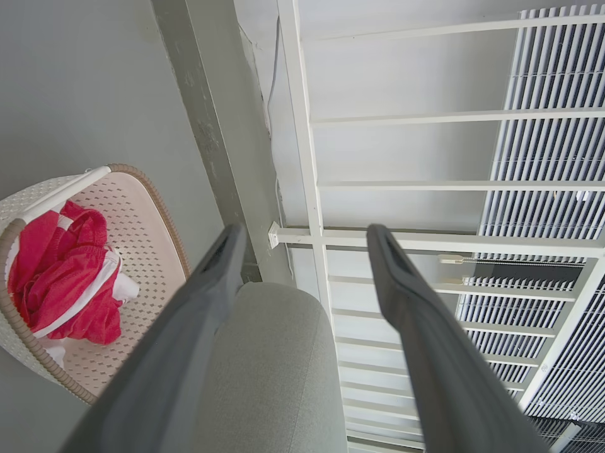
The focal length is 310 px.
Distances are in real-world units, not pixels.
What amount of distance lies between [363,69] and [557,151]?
1.796 ft

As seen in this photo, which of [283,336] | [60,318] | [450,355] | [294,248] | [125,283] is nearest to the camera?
[450,355]

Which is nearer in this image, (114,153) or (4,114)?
(4,114)

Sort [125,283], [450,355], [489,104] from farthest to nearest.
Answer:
[489,104] > [125,283] > [450,355]

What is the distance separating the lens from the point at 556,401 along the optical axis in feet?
4.374

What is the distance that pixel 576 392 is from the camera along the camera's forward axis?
1.273 metres

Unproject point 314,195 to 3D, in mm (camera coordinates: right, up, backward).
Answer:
(37, 94, -919)

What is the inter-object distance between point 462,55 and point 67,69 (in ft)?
2.993

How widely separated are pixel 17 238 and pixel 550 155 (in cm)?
104.1

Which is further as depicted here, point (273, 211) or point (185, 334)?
point (273, 211)

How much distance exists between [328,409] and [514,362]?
2.897ft

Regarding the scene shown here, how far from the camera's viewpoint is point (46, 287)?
1.098ft

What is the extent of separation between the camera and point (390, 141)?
974 mm

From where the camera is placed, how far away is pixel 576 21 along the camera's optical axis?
1.929 feet

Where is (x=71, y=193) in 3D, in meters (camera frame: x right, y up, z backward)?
(-0.225, 0.032, -0.289)

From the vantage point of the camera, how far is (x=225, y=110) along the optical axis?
0.737 m

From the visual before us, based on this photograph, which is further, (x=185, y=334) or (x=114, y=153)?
(x=114, y=153)

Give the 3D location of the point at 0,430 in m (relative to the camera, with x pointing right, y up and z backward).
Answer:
(-0.377, -0.258, -0.356)

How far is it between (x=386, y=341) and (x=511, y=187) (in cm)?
80.5

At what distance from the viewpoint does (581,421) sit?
1375 millimetres

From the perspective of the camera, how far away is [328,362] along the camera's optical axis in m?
0.700

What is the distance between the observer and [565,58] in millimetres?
635

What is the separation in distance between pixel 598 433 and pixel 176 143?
7.107 ft
